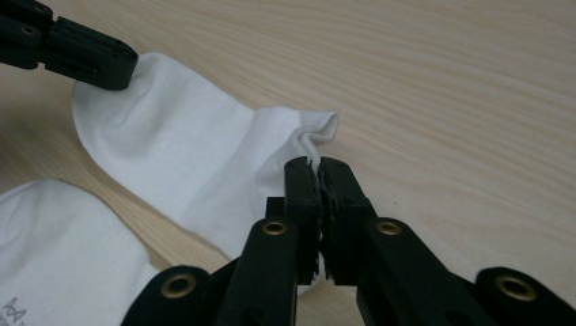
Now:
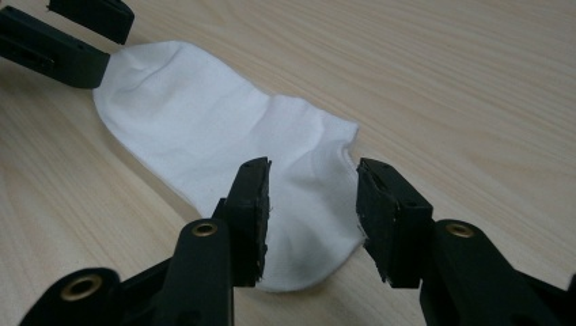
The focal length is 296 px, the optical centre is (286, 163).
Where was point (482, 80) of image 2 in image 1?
[443, 116]
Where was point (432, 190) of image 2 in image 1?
hidden
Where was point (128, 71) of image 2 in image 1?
moved
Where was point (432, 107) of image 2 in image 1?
[385, 158]
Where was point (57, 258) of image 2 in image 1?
out of view
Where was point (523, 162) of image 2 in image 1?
[485, 218]
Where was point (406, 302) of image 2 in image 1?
out of view
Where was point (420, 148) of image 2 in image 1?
hidden
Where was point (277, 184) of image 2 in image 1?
hidden
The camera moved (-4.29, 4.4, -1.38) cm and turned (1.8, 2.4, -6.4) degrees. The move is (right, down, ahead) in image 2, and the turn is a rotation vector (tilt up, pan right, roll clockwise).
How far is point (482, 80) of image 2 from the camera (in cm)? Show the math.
Same point in image 1: (443, 116)
Lens distortion: small
With the camera's turn undone = (443, 116) rotated by (-1.8, -2.4, 6.4) degrees = (431, 143)
Parallax in y = 143 - 80 = 63 px
Pixels from centre = 143 - 163 = -20 px
Depth = (focal length · move down - pixels from centre · move ahead) / parallax = (296 · 4.4 - (-20) · (-1.38)) / 63 = (1302.4 - 27.6) / 63 = 1274.8 / 63 = 20.2 cm
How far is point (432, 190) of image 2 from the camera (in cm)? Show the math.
Same point in image 1: hidden, so can't triangulate
Estimated depth ≈ 15.4 cm
